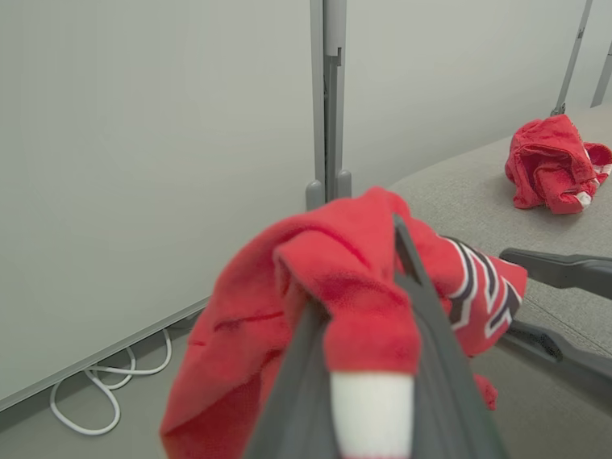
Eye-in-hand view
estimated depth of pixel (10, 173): 21 in.
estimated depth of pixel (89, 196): 24 in.
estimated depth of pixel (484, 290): 4 in.
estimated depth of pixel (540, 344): 5 in.
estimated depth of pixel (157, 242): 27 in.
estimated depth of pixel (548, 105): 50 in.
